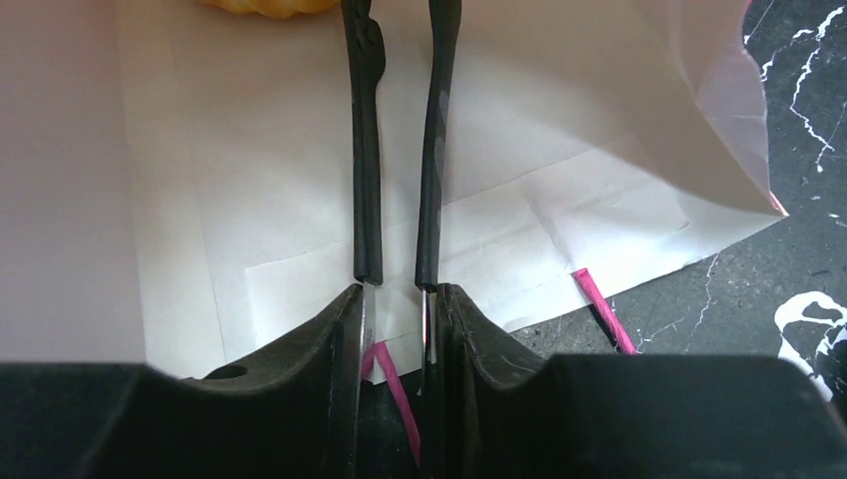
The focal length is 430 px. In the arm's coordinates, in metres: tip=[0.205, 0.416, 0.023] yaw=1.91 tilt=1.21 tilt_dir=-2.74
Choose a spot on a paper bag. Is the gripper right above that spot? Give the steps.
Paper bag: pixel (607, 174)
Spot straight below the gripper: (404, 298)
Gap right in the image ~ 0.076 m
Gap up in the image ~ 0.044 m
Image right, in the arm's axes = (cos(yaw), sin(yaw)) = (cos(1.91), sin(1.91)) = (-0.333, 0.943)
Image up, in the arm's axes = (-sin(yaw), cos(yaw)) = (-0.943, -0.333)
Move = gap right * image right + gap up * image up = 0.076 * (-0.333, 0.943) + 0.044 * (-0.943, -0.333) = (-0.067, 0.057) m
Goal = tip + move = (0.205, 0.416) + (-0.067, 0.057) = (0.138, 0.473) m
Distance to move = sqrt((-0.067)**2 + 0.057**2) = 0.088 m
Lined up (within 0.02 m)? 0.088 >= 0.02, so no
